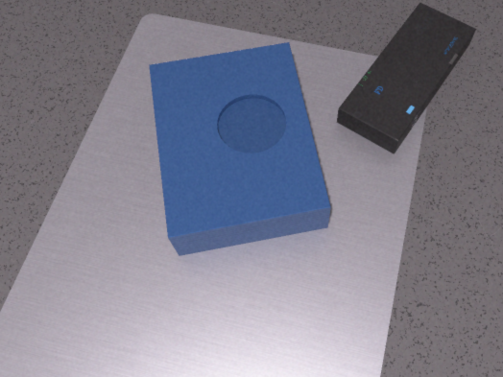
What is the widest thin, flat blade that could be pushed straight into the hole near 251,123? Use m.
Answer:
0.051 m.
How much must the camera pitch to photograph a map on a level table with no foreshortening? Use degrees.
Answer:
26 deg.
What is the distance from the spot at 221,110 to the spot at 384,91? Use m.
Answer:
0.132 m.
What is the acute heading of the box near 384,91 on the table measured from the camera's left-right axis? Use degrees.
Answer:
54 deg.
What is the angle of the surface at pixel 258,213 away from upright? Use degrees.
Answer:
90 deg.
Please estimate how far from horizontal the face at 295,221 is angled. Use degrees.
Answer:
90 deg.
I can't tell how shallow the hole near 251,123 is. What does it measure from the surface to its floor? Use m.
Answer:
0.005 m.
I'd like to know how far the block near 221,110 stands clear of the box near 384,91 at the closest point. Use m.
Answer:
0.028 m.
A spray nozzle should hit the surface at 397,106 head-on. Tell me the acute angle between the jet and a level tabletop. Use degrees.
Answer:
90 deg.
